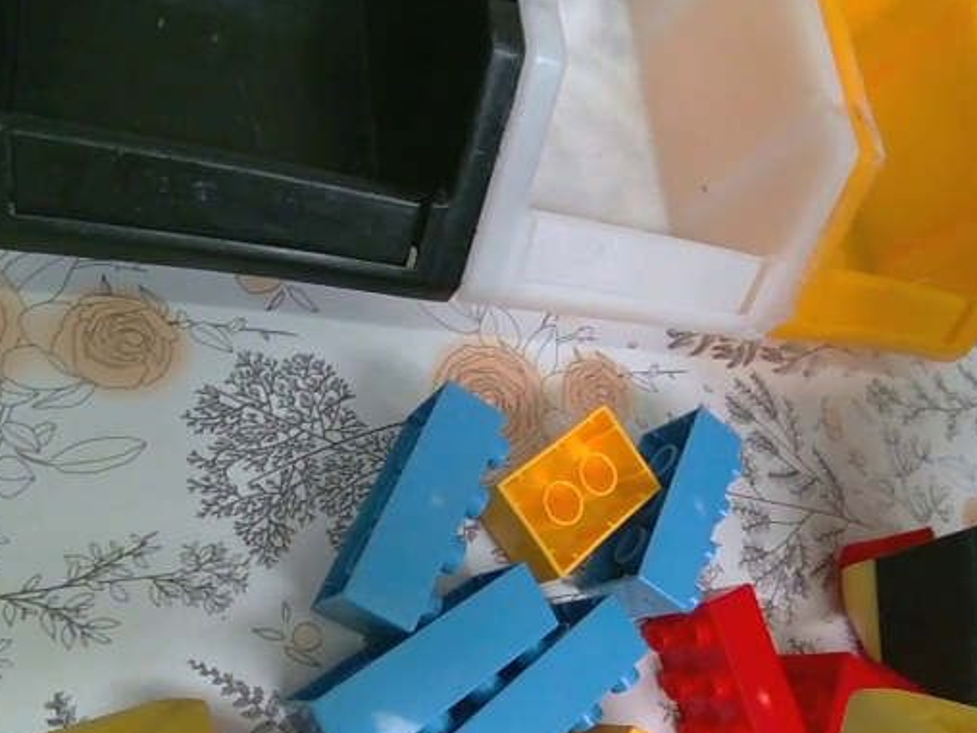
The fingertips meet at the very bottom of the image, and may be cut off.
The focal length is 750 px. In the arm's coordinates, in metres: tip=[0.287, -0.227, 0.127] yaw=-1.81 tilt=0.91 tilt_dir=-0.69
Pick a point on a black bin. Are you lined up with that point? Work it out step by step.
Black bin: at (281, 135)
Where the gripper would land, going straight down: (344, 728)
Error right in the image ~ -0.024 m
Error up in the image ~ 0.168 m
Image right, in the arm's axes = (cos(yaw), sin(yaw)) = (cos(-1.81), sin(-1.81)) = (-0.237, -0.972)
Image up, in the arm's axes = (-sin(yaw), cos(yaw)) = (0.972, -0.237)
Move = error right * image right + error up * image up = -0.024 * (-0.237, -0.972) + 0.168 * (0.972, -0.237) = (0.169, -0.016) m
Goal = tip + move = (0.287, -0.227) + (0.169, -0.016) = (0.456, -0.243) m
Distance to move = sqrt(0.169**2 + (-0.016)**2) = 0.170 m
Lined up (within 0.02 m)? 0.170 >= 0.02, so no
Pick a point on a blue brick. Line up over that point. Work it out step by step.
Blue brick: at (404, 541)
Where the gripper would land, going straight down: (344, 728)
Error right in the image ~ 0.011 m
Error up in the image ~ 0.042 m
Image right, in the arm's axes = (cos(yaw), sin(yaw)) = (cos(-1.81), sin(-1.81)) = (-0.237, -0.972)
Image up, in the arm's axes = (-sin(yaw), cos(yaw)) = (0.972, -0.237)
Move = error right * image right + error up * image up = 0.011 * (-0.237, -0.972) + 0.042 * (0.972, -0.237) = (0.038, -0.021) m
Goal = tip + move = (0.287, -0.227) + (0.038, -0.021) = (0.325, -0.248) m
Distance to move = sqrt(0.038**2 + (-0.021)**2) = 0.043 m
Lined up before the move (within 0.02 m)? 0.043 >= 0.02, so no
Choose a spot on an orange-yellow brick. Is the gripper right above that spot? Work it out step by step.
Orange-yellow brick: at (558, 506)
Where the gripper would land, going straight down: (344, 728)
Error right in the image ~ 0.061 m
Error up in the image ~ 0.059 m
Image right, in the arm's axes = (cos(yaw), sin(yaw)) = (cos(-1.81), sin(-1.81)) = (-0.237, -0.972)
Image up, in the arm's axes = (-sin(yaw), cos(yaw)) = (0.972, -0.237)
Move = error right * image right + error up * image up = 0.061 * (-0.237, -0.972) + 0.059 * (0.972, -0.237) = (0.043, -0.073) m
Goal = tip + move = (0.287, -0.227) + (0.043, -0.073) = (0.330, -0.300) m
Distance to move = sqrt(0.043**2 + (-0.073)**2) = 0.085 m
Lined up (within 0.02 m)? 0.085 >= 0.02, so no
